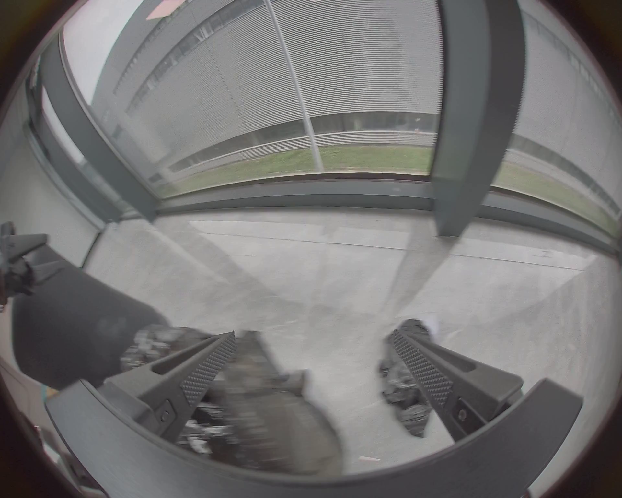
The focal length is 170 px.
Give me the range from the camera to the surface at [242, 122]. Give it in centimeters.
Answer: 36.7
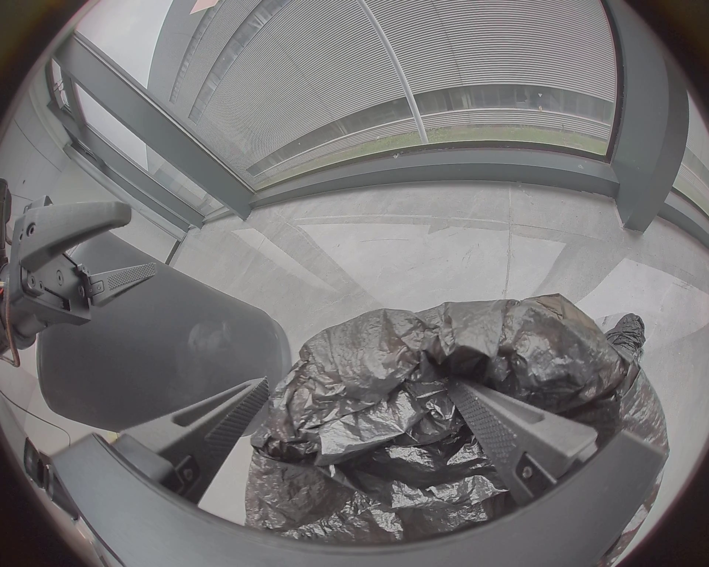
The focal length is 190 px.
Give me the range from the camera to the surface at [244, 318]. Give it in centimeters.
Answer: 32.9
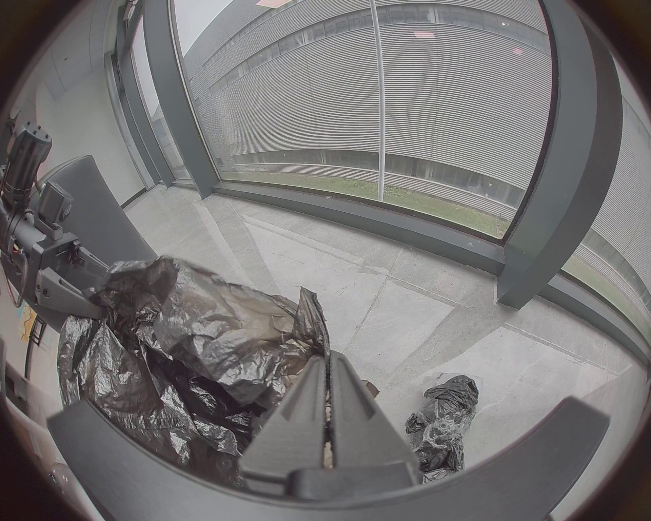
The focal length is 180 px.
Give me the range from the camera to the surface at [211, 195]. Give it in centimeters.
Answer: 95.7
